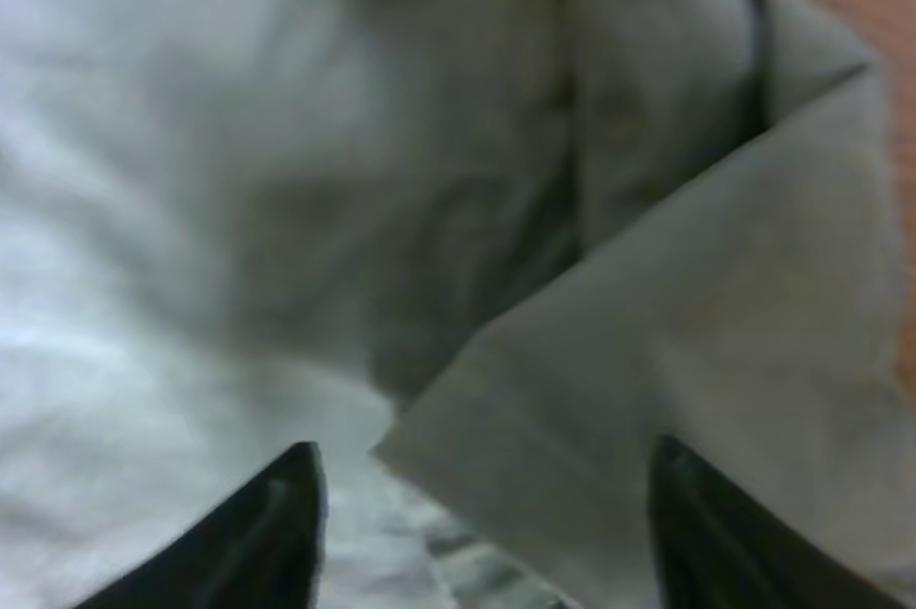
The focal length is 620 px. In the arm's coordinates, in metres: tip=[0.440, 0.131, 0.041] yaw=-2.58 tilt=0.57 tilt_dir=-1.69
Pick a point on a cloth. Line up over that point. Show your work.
Cloth: at (332, 180)
Where the gripper would land: (433, 448)
Error right in the picture ~ -0.016 m
Error up in the picture ~ 0.053 m
Picture right, in the arm's axes = (cos(yaw), sin(yaw)) = (cos(-2.58), sin(-2.58)) = (-0.846, -0.533)
Picture up, in the arm's axes = (-sin(yaw), cos(yaw)) = (0.533, -0.846)
Move = error right * picture right + error up * picture up = -0.016 * (-0.846, -0.533) + 0.053 * (0.533, -0.846) = (0.042, -0.036) m
Target = tip + move = (0.440, 0.131) + (0.042, -0.036) = (0.482, 0.095) m
Length of the move = sqrt(0.042**2 + (-0.036)**2) = 0.055 m
Lined up already (within 0.02 m)? 0.055 >= 0.02, so no
